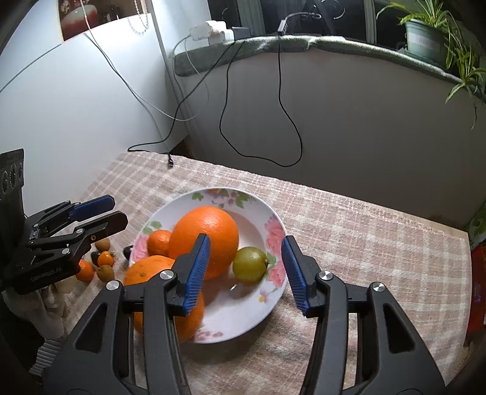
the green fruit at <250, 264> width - 3.2 centimetres
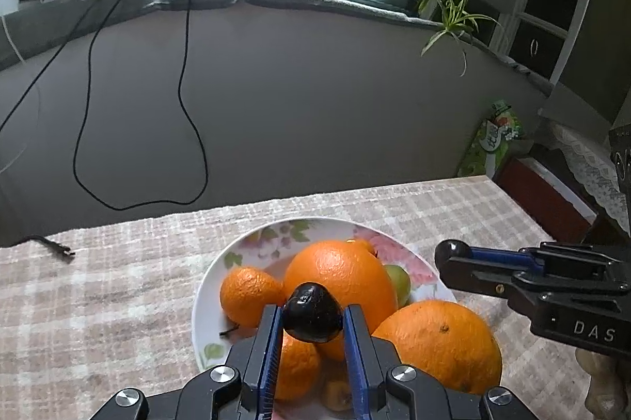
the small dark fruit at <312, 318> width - 2.4 centimetres
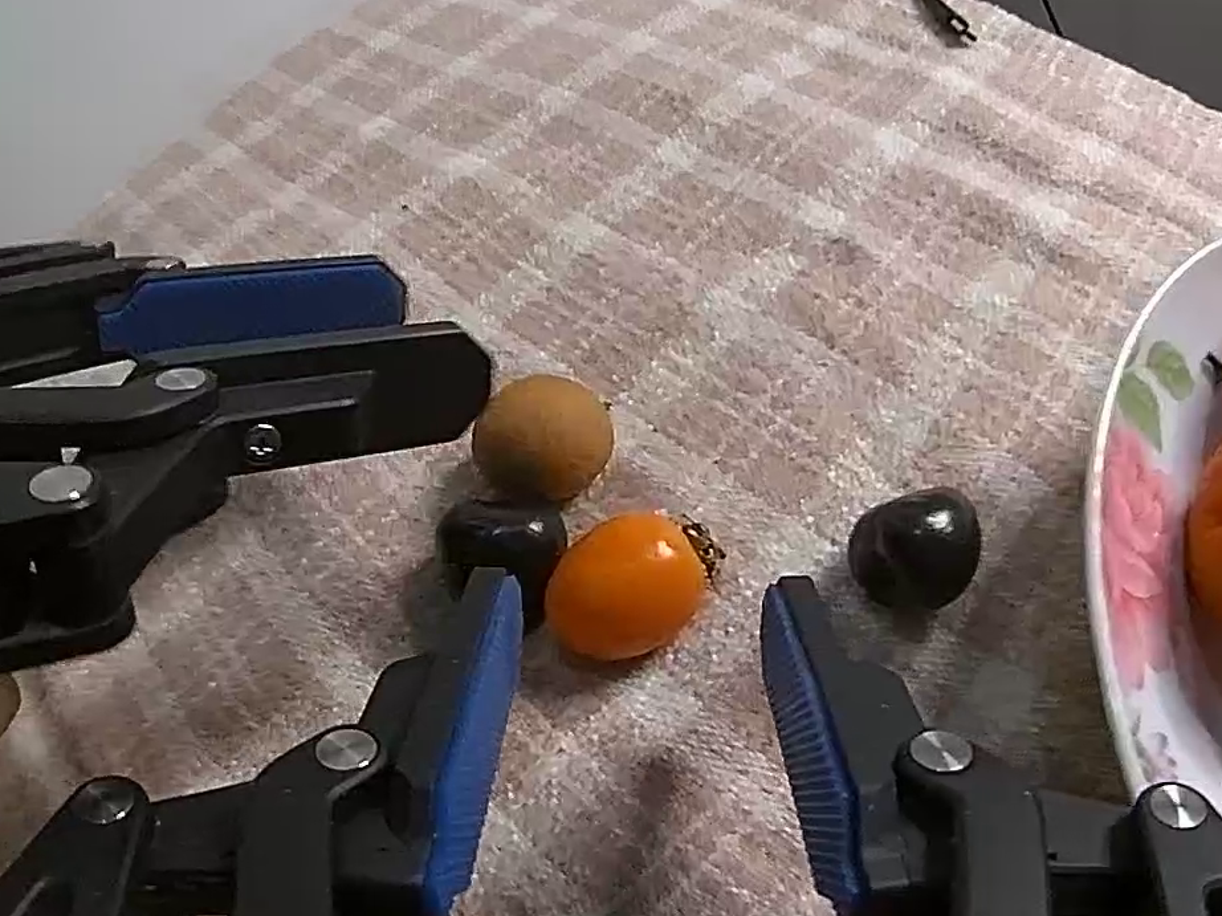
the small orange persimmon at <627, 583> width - 2.6 centimetres
